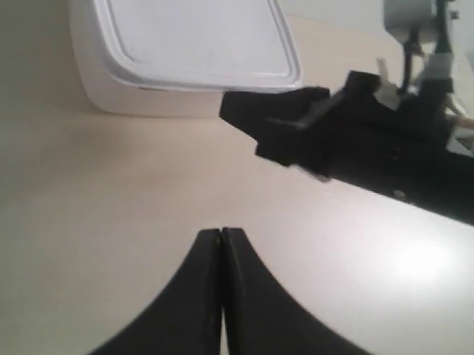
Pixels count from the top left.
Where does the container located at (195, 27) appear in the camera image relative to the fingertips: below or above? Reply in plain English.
The container located at (195, 27) appears above the fingertips in the camera image.
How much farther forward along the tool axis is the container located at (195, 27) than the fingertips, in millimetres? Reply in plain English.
Depth-wise, along the approach, the container located at (195, 27) lies in front of the fingers by 221 millimetres.
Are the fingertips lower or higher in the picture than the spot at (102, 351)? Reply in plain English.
The fingertips are higher in the picture.
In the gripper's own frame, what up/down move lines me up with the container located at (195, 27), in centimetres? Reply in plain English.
The up/down move of the end effector in its own frame that lines it up with the container located at (195, 27) is 5.6 centimetres up.
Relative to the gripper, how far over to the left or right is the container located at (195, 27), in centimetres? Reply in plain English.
The left/right gap between the gripper fingers and the container located at (195, 27) measures 1.9 centimetres to the left.
